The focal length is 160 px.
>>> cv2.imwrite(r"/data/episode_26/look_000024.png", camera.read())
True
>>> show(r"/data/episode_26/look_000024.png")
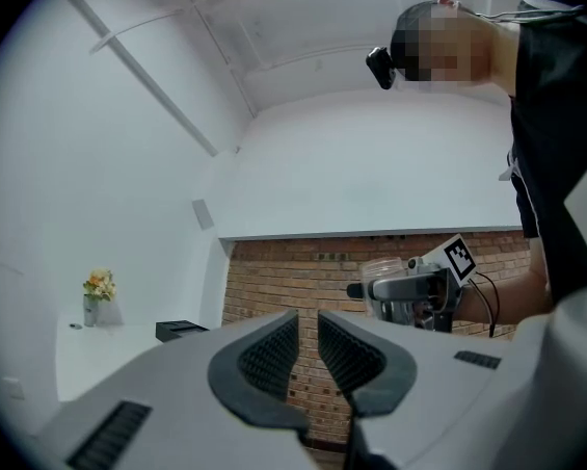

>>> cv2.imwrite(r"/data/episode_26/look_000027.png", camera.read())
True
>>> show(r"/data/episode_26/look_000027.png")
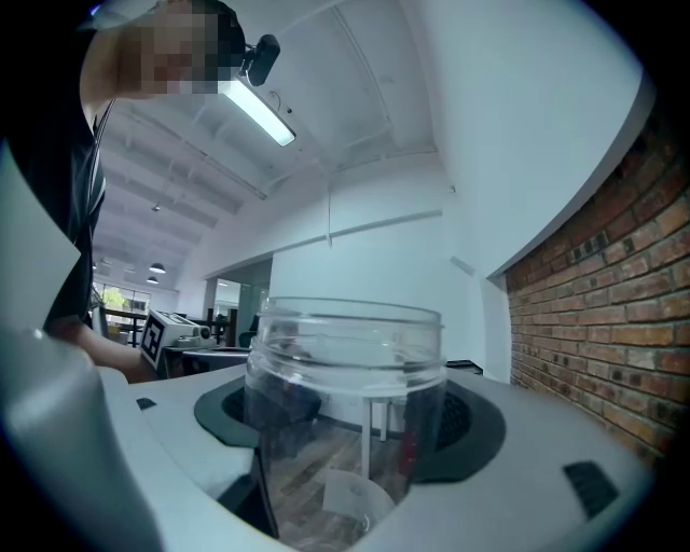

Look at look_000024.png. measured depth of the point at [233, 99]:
52.7 in
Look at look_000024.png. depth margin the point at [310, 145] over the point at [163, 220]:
9.9 in
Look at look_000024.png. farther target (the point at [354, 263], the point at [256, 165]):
the point at [256, 165]
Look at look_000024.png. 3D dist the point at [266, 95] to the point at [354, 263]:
79.5 in
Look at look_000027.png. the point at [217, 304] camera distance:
188.4 in
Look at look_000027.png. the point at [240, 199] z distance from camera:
130.7 in
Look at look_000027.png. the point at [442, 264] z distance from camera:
51.9 in
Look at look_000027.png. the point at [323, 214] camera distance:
80.0 in
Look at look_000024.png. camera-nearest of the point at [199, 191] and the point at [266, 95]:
the point at [199, 191]
